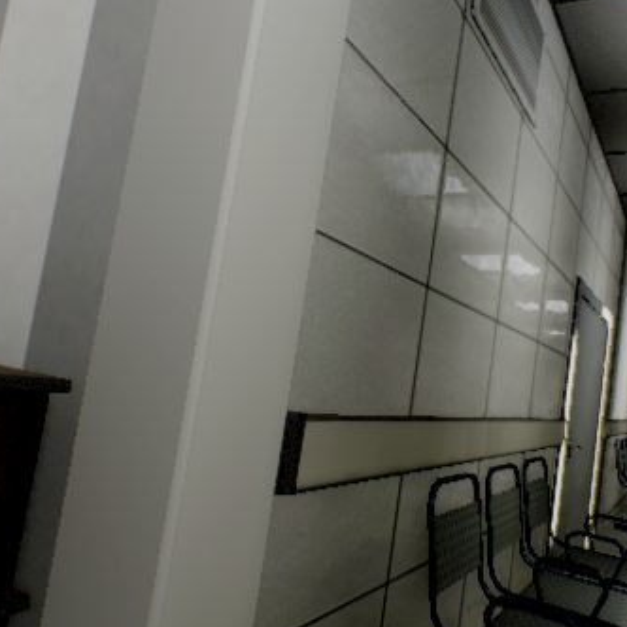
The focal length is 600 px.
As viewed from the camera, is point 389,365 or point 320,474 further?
point 389,365

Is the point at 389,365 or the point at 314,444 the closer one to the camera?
the point at 314,444

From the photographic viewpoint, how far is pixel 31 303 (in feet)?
4.88

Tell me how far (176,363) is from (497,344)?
1.92m

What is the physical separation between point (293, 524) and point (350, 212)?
792 millimetres

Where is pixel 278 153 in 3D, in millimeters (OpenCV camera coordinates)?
(-67, -331, 1266)

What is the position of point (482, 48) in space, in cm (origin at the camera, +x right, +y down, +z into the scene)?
(65, -102, 227)

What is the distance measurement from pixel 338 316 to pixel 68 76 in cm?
89

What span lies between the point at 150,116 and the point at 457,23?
49.9 inches

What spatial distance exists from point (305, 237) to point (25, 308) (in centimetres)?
69

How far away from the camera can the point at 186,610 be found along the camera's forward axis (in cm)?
115

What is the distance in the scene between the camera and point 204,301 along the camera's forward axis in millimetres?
1143

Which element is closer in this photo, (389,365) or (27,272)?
(27,272)

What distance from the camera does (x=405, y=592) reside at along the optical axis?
206 cm

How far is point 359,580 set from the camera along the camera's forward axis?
1.78 m

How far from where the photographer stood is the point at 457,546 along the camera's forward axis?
224cm

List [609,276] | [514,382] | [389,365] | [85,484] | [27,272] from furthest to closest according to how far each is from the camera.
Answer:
1. [609,276]
2. [514,382]
3. [389,365]
4. [27,272]
5. [85,484]

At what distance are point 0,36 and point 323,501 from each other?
60.9 inches

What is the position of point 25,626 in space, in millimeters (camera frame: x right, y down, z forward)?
(-592, 650, 1317)

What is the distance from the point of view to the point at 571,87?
355cm

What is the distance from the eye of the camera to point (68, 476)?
1.27 m

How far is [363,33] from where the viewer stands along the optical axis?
1557mm

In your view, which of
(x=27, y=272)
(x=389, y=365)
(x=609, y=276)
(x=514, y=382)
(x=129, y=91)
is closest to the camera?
(x=129, y=91)
